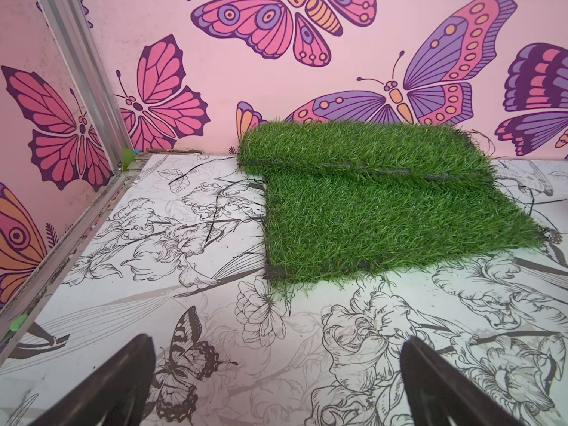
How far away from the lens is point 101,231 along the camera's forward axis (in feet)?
0.971

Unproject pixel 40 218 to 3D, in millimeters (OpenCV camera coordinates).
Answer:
(-313, 6, 315)

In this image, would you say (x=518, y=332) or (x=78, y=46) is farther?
(x=78, y=46)

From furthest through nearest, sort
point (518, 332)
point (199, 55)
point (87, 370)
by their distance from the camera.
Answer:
point (199, 55)
point (518, 332)
point (87, 370)

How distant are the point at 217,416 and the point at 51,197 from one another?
1.122ft

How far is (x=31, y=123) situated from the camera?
29.7 centimetres

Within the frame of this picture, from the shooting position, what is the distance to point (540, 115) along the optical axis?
426 mm

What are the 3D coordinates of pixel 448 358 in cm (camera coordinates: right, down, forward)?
(13.3, 11.0, 20.9)

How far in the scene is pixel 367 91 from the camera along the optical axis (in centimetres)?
40.3

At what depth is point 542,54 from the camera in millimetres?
373

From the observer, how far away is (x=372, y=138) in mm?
373

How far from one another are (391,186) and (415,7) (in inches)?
9.01

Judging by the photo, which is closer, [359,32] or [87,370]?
[87,370]

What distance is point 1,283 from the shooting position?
10.68 inches

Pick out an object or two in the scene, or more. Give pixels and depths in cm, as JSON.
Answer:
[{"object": "folded green turf mat", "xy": [378, 213], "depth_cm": 31.0}]

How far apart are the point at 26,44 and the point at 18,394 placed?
13.79 inches

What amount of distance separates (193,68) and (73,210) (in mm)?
269

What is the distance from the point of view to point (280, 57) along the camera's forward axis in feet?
1.227
